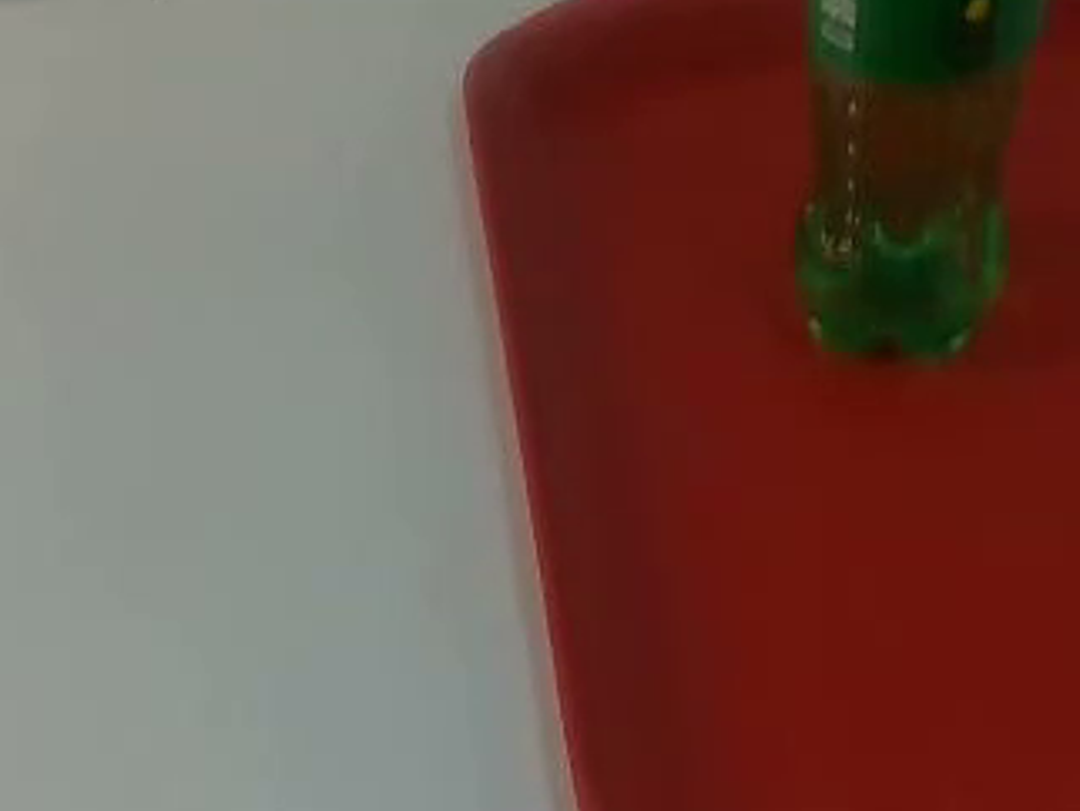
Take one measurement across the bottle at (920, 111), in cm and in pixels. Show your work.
Real size ≈ 5.1 cm
Edge pixels: (817, 107), (1015, 115)
Size in pixels = √((1015 - 817)² + (115 - 107)²) = 198 px
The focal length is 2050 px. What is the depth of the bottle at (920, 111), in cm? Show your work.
Distance = focal length · real size / size in pixels = 2050 · 5.1 / 198 = 52.8 cm
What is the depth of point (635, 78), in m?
0.678
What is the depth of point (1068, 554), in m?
0.536
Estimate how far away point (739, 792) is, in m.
0.489
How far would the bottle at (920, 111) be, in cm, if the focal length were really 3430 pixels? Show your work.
Distance = focal length · real size / size in pixels = 3430 · 5.1 / 198 = 88.3 cm
